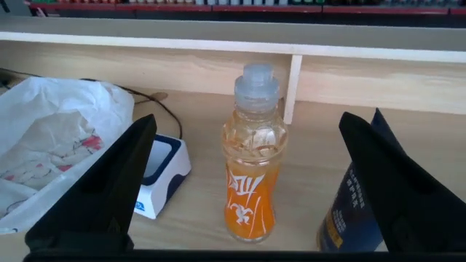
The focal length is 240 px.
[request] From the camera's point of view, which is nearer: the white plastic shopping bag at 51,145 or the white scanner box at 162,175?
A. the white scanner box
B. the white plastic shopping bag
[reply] A
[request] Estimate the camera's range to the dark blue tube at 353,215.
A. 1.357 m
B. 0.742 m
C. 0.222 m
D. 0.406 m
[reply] C
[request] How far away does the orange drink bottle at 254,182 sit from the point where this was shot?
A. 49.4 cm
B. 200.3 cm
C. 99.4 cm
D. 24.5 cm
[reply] D
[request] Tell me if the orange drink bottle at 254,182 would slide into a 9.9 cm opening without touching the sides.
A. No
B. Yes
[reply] B
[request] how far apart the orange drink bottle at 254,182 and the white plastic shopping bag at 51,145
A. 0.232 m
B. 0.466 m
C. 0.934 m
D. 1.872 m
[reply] B
